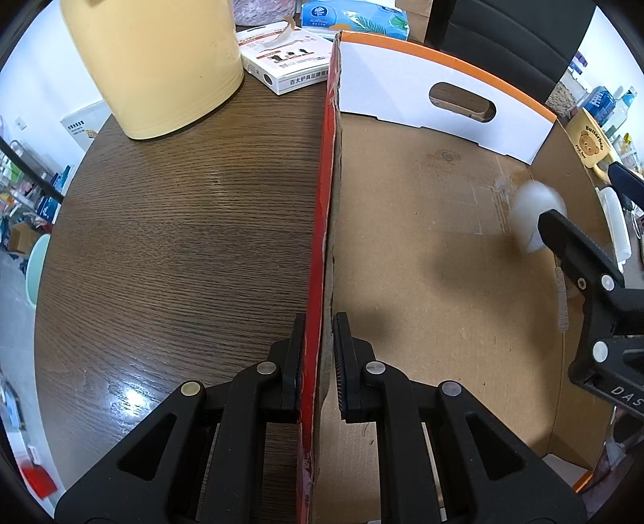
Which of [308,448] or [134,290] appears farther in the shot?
[134,290]

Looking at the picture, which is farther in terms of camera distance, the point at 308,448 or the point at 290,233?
the point at 290,233

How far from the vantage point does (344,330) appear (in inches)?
3.74

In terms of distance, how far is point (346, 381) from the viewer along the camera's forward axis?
74 millimetres

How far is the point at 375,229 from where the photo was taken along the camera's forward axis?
0.148 metres

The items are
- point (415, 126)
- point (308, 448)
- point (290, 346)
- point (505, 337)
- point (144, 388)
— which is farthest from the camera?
point (415, 126)

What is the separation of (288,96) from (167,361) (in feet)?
0.723

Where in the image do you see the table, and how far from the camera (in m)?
[181,226], 0.144 m

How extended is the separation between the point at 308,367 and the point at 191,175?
0.153 meters

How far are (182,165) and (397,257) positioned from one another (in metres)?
0.165

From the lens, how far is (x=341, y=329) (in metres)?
0.096

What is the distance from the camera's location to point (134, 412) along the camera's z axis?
0.104 metres

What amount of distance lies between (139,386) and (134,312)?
0.048 metres

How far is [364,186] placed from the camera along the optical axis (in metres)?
0.157

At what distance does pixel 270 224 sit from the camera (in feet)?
0.482

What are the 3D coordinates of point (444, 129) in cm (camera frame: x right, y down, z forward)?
(10.5, -10.7, 17.4)

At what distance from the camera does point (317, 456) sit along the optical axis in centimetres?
10.1

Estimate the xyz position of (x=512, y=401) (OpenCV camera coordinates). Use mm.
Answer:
(138, 104, 116)
